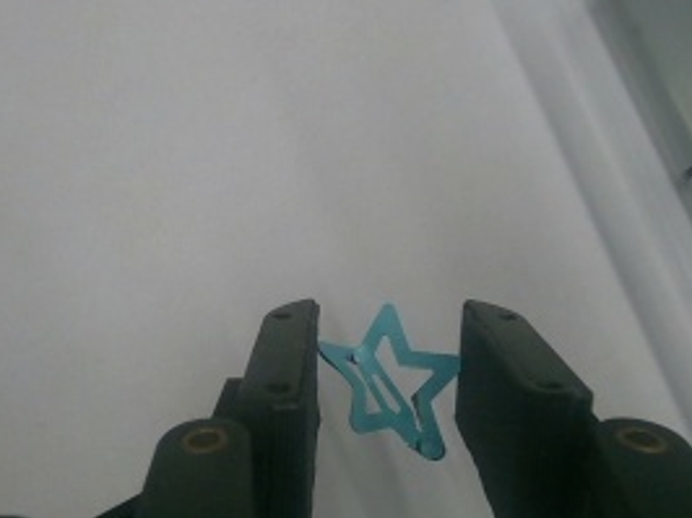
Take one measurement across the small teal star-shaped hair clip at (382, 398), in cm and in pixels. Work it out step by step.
True size ≈ 1.6 cm
Opposite edges: (356, 431), (419, 352)
Size in the image = √((419 − 356)² + (431 − 352)²) = 101 px
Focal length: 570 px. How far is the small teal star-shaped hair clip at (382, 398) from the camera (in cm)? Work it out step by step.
Distance from the camera = focal length × true size ÷ size in the image = 570 × 1.6 ÷ 101 = 9.0 cm
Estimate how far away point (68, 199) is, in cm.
14.5
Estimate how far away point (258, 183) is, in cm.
14.9
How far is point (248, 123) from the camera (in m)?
0.152
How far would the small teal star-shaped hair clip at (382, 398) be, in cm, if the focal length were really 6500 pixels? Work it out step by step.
Distance from the camera = focal length × true size ÷ size in the image = 6500 × 1.6 ÷ 101 = 103.0 cm
